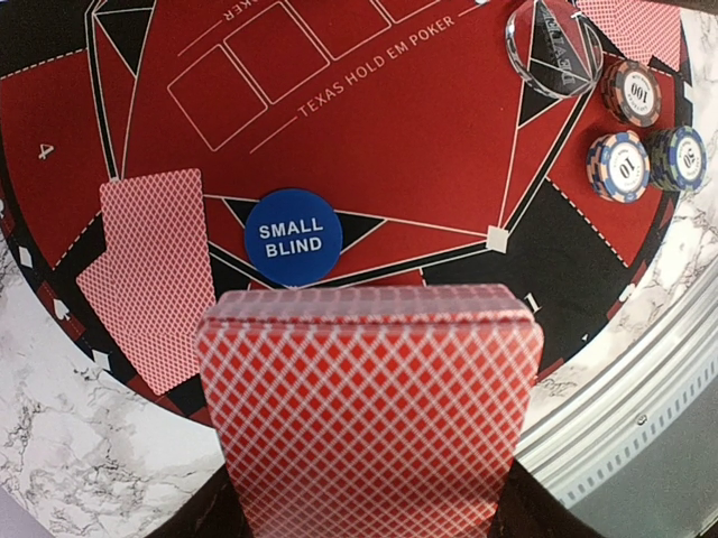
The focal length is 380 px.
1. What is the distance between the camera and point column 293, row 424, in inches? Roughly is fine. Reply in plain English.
From the lens, point column 293, row 424 is about 3 inches away.
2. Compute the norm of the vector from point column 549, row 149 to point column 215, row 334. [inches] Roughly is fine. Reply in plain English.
Straight-line distance, point column 549, row 149 to point column 215, row 334: 8 inches.
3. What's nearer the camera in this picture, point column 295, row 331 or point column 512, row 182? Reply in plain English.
Comparing how far point column 295, row 331 and point column 512, row 182 are from the camera, the nearer is point column 295, row 331.
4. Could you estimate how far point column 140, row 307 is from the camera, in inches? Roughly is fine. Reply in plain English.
The z-distance from the camera to point column 140, row 307 is 7 inches.
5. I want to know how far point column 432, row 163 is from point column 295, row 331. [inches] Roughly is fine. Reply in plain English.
Between point column 432, row 163 and point column 295, row 331, the distance is 6 inches.
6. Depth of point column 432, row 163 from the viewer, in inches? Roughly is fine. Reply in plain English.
In this image, the depth of point column 432, row 163 is roughly 7 inches.
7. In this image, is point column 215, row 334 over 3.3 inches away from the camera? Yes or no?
no
